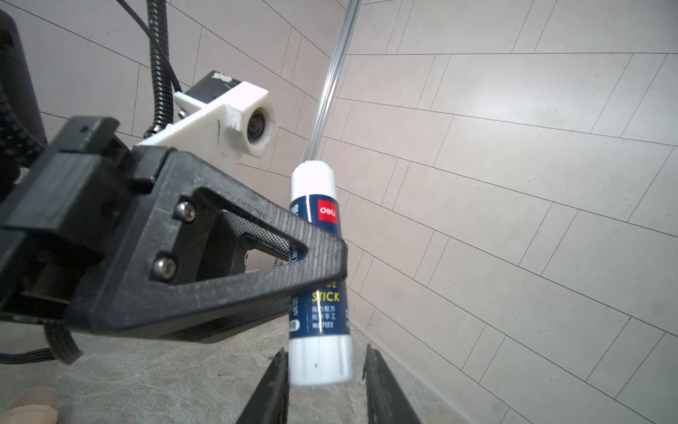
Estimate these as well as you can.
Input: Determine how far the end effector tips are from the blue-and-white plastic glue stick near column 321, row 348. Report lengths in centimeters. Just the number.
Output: 1.3
